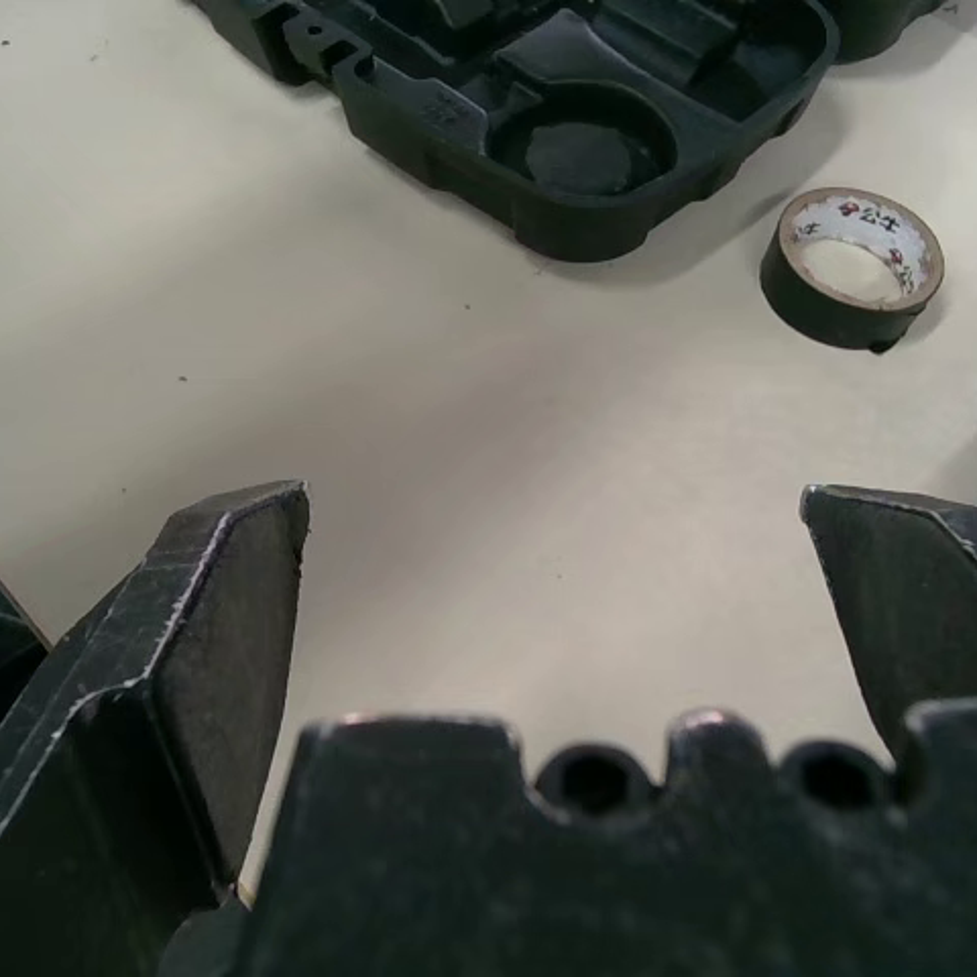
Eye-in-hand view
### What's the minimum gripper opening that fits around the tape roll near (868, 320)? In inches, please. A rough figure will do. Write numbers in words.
two inches

